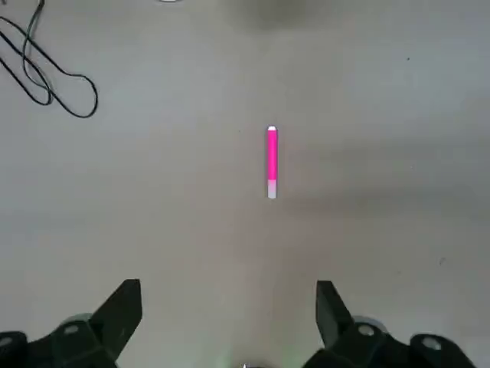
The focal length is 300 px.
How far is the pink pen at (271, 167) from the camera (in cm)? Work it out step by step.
Actual span ≈ 13.5 cm
Edges: (271, 126), (271, 198)
Span in the image = 198 - 126 = 72 px
Depth = focal length × actual span / span in the image = 300 × 13.5 / 72 = 56.2 cm
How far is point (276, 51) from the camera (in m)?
0.52
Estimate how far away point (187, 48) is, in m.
0.52
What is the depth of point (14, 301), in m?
0.66
